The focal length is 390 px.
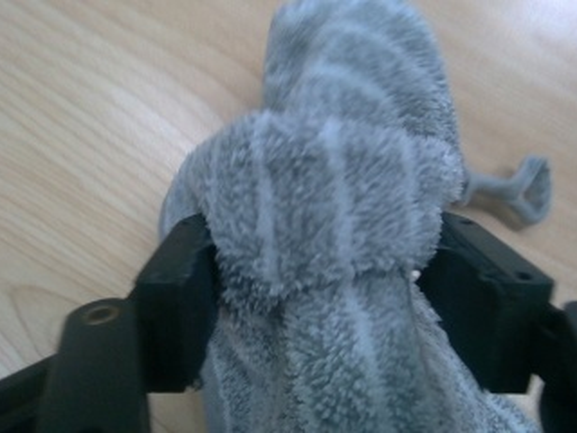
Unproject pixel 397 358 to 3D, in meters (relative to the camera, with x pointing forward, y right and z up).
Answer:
(0.076, 0.021, -0.028)

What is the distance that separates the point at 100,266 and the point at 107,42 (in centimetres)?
10.7

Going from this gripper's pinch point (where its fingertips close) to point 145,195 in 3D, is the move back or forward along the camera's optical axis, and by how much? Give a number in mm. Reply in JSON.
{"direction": "forward", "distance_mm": 46}

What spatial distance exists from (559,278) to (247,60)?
16.0 cm

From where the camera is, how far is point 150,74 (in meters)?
0.18

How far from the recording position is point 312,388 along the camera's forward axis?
0.07 meters

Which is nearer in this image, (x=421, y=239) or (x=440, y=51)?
(x=421, y=239)

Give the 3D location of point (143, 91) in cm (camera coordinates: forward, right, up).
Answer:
(17.4, -6.5, 5.6)

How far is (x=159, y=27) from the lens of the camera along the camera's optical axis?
0.18 metres

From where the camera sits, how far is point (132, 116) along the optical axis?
0.17 m

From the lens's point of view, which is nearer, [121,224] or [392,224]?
[392,224]

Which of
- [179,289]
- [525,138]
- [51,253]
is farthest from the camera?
[525,138]

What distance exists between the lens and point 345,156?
3.22 inches

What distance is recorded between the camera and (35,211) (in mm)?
155

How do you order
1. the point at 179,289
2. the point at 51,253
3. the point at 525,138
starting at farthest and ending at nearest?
the point at 525,138
the point at 51,253
the point at 179,289

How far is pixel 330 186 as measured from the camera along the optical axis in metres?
0.08

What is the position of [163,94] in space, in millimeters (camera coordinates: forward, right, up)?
(174, -56, 54)

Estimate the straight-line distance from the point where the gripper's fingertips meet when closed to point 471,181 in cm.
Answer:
7.9

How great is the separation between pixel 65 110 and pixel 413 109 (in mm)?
150

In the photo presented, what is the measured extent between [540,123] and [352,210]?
141mm

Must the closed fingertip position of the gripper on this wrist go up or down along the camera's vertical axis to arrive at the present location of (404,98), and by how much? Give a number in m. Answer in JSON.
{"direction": "up", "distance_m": 0.035}

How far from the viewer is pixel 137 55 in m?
0.18

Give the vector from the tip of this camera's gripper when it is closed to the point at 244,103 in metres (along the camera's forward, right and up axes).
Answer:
(0.060, -0.028, 0.056)

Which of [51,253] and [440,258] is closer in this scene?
[440,258]

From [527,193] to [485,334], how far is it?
10.9 cm

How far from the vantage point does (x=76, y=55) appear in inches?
7.08

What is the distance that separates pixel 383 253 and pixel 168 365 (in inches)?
1.82
